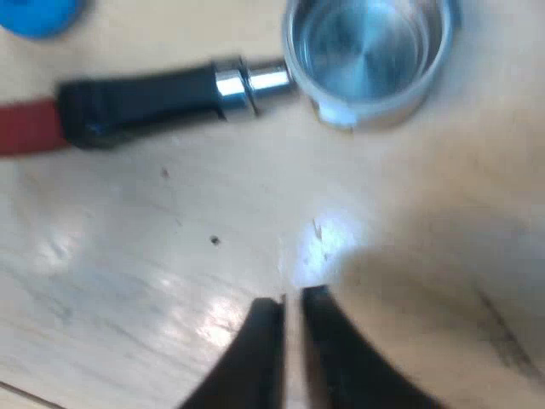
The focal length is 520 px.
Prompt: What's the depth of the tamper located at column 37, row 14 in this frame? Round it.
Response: About 0.24 m.

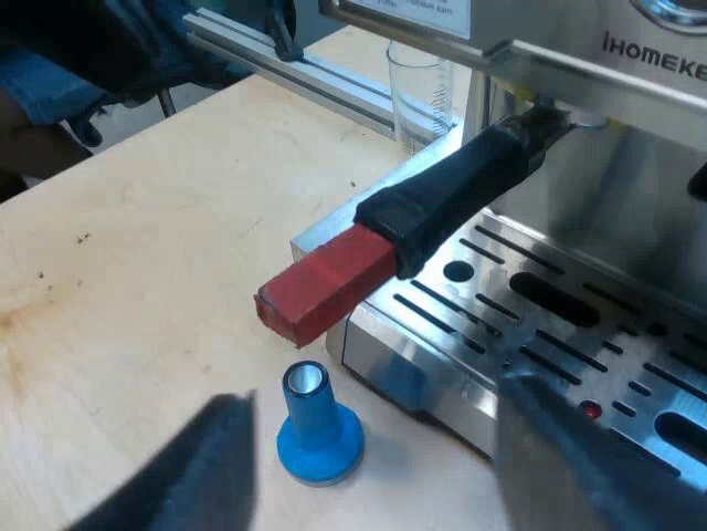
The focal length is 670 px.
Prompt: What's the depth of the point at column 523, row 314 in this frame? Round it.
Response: About 0.39 m.

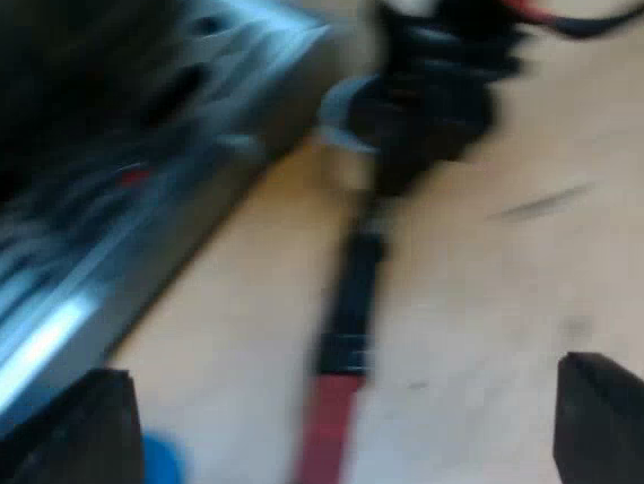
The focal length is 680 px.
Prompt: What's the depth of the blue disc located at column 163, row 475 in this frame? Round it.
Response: About 0.31 m.

